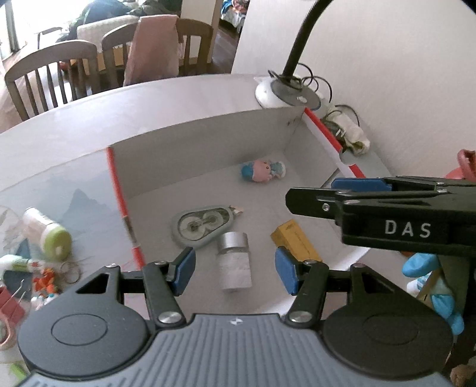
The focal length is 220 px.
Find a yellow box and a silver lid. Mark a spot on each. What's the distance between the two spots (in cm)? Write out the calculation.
Yellow box: at (290, 235), depth ~ 26.4 cm
Silver lid: at (233, 239), depth ~ 24.3 cm
Gap across the image ~ 6.8 cm
Depth gap = 26.4 - 24.3 = 2.1 cm
Distance = sqrt(gap across the image**2 + depth gap**2) = sqrt(6.8**2 + 2.1**2) = 7.1 cm
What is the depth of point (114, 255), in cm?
23.8
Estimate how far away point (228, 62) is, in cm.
194.4
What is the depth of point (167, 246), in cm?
25.5
